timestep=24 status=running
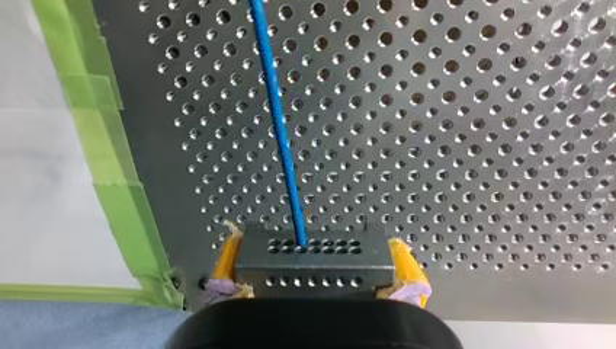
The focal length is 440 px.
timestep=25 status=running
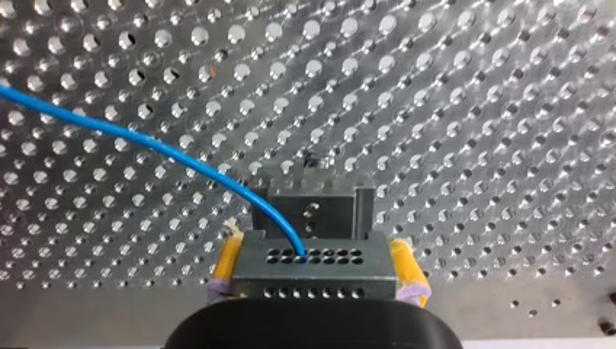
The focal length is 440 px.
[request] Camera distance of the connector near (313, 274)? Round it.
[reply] 11 cm.
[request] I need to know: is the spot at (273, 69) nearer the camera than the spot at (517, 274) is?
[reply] Yes.
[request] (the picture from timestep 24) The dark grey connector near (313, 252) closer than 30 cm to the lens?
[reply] Yes.
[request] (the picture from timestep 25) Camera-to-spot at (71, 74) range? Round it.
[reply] 25 cm.
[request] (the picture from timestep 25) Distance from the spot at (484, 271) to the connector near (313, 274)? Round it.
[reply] 23 cm.
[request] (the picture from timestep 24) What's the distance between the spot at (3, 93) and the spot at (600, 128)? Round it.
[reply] 43 cm.
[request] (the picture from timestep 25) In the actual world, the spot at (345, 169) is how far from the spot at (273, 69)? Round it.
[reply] 7 cm.
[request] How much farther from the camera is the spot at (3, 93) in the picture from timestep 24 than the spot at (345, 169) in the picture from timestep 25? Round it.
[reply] 6 cm.
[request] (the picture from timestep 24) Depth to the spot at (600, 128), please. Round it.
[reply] 29 cm.
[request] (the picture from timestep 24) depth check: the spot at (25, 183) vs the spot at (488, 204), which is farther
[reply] The spot at (25, 183).
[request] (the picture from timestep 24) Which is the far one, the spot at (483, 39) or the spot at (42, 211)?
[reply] The spot at (42, 211).
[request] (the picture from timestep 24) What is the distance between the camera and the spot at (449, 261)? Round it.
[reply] 37 cm.
